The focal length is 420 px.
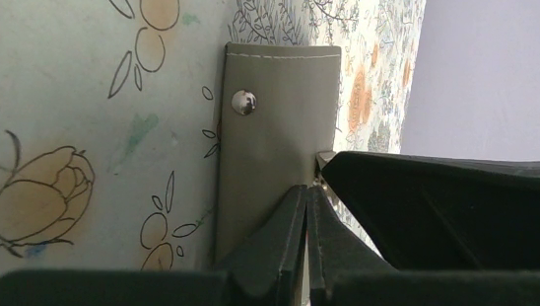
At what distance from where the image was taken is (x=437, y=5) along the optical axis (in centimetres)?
68.3

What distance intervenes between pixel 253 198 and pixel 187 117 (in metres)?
0.034

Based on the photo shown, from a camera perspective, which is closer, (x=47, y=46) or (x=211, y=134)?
(x=47, y=46)

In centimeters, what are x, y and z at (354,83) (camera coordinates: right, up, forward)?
(5.5, 4.5, 27.1)

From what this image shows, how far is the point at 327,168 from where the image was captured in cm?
15.4

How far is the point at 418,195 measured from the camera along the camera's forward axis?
0.137 metres

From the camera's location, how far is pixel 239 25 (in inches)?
4.80

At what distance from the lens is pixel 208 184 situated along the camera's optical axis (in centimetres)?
12.2

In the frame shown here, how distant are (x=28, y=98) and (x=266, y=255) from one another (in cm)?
5.0

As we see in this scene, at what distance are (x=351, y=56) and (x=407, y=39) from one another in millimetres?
280

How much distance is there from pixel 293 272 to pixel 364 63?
234 mm

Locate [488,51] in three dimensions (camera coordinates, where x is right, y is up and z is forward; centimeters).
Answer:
(35.2, 16.3, 64.5)

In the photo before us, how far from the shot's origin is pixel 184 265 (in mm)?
118

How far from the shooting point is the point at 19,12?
64 millimetres

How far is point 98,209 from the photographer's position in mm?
85

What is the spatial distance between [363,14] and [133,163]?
21.1 centimetres

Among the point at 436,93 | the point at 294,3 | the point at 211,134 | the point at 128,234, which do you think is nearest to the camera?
the point at 128,234

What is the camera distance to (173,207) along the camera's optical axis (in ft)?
0.356

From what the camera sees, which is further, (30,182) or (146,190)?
(146,190)

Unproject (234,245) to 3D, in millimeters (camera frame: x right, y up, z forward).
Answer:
(-10, -28, 130)

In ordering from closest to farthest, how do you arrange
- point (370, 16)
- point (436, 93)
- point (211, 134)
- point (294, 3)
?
point (211, 134) < point (294, 3) < point (370, 16) < point (436, 93)

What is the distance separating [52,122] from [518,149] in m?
0.682

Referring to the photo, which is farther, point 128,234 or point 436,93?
point 436,93
